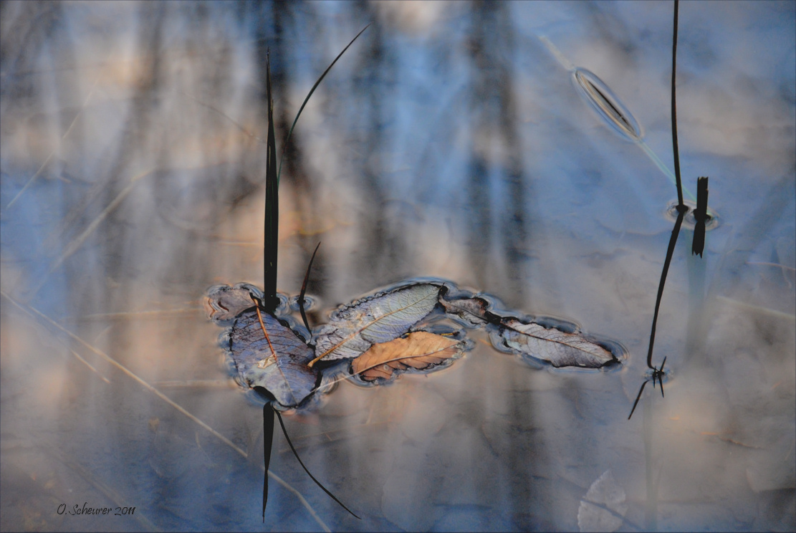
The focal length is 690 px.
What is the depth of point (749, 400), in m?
0.38
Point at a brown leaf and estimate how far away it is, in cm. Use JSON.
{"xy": [406, 354], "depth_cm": 38.9}
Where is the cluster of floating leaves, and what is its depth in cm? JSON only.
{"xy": [386, 337], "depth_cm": 39.9}
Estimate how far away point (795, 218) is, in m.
0.46
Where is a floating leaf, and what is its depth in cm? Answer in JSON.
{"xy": [375, 319], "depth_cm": 40.8}
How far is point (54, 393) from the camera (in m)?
0.38
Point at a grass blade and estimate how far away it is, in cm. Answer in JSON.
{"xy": [270, 207], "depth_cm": 38.7}
